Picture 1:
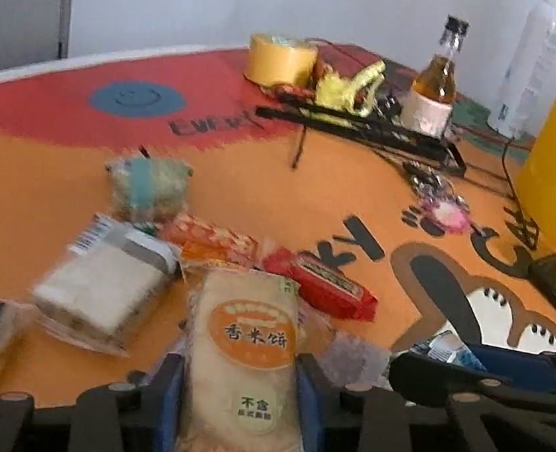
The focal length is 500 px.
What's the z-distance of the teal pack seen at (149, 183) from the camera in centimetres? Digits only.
31.0
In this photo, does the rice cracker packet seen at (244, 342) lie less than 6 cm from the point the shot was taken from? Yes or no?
no
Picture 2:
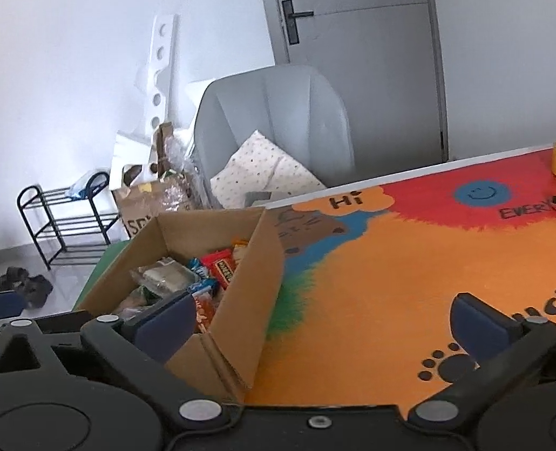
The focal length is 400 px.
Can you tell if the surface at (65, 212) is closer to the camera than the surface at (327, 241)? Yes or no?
no
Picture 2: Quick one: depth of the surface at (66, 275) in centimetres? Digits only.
215.2
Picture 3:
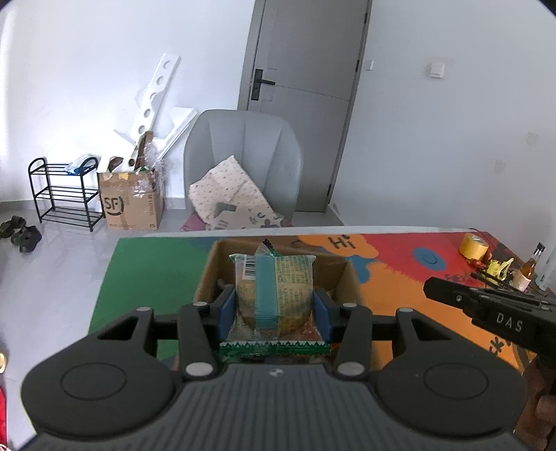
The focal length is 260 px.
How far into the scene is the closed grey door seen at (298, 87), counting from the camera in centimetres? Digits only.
165.9
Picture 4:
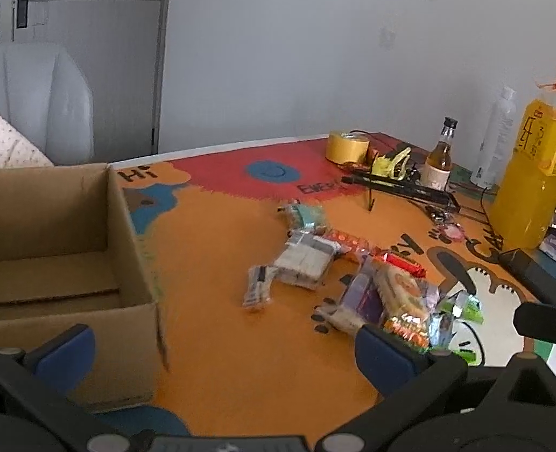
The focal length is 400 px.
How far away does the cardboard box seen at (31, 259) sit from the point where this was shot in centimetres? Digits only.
34.5
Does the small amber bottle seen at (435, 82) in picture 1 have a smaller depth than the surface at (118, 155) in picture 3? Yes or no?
yes
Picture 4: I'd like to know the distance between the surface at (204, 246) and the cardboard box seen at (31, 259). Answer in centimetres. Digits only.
18.9
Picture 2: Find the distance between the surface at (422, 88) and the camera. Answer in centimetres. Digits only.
199.4
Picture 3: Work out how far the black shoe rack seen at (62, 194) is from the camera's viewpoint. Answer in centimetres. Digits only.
154.1
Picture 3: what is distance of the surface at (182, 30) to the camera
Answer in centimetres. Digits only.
124.1
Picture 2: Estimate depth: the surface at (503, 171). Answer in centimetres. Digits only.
62.4
